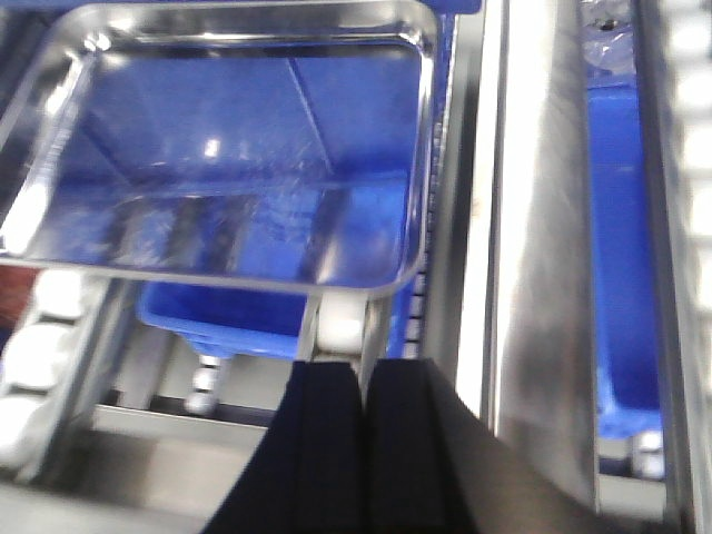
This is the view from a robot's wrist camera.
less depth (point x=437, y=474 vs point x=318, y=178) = Point x=437, y=474.
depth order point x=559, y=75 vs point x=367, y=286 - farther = Point x=559, y=75.
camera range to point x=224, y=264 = 27 cm.
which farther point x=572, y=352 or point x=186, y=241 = Point x=186, y=241.
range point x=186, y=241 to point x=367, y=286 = 11 cm.
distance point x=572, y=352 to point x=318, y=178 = 18 cm.
